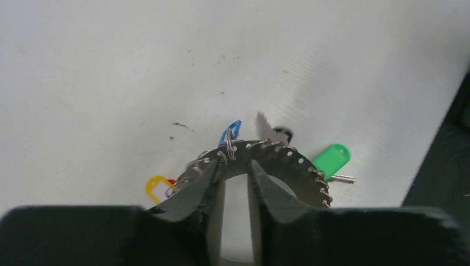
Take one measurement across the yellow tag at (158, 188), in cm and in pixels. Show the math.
Real size ≈ 2.4 cm
Edges: (150, 196), (167, 180)
Size in the image = √((167 - 150)² + (196 - 180)²) = 23 px
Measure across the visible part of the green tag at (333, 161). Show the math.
Real size ≈ 2.2 cm
Edges: (324, 151), (339, 168)
Size in the image = √((339 - 324)² + (168 - 151)²) = 23 px
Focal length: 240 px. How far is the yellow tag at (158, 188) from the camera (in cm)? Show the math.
Depth = focal length · real size / size in the image = 240 · 2.4 / 23 = 25.0 cm
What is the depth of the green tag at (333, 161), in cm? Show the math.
Depth = focal length · real size / size in the image = 240 · 2.2 / 23 = 23.0 cm
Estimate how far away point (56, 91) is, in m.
0.273
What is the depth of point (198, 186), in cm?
10.1
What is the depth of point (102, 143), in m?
0.259
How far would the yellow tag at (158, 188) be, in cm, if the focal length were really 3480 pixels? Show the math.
Depth = focal length · real size / size in the image = 3480 · 2.4 / 23 = 363.1 cm
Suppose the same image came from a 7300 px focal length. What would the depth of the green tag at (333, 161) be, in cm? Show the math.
Depth = focal length · real size / size in the image = 7300 · 2.2 / 23 = 698.3 cm
